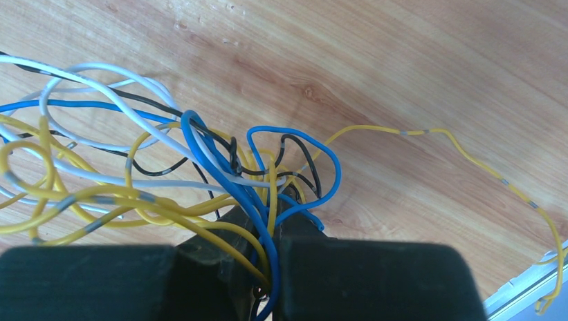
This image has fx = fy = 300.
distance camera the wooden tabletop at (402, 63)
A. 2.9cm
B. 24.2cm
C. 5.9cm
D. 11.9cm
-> D
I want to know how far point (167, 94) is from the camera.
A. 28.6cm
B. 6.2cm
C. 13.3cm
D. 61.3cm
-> C
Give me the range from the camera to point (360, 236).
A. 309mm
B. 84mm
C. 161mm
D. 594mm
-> C
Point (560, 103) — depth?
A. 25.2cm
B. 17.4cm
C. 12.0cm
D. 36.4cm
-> C
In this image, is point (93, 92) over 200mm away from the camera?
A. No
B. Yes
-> A
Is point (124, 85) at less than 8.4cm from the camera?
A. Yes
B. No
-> B
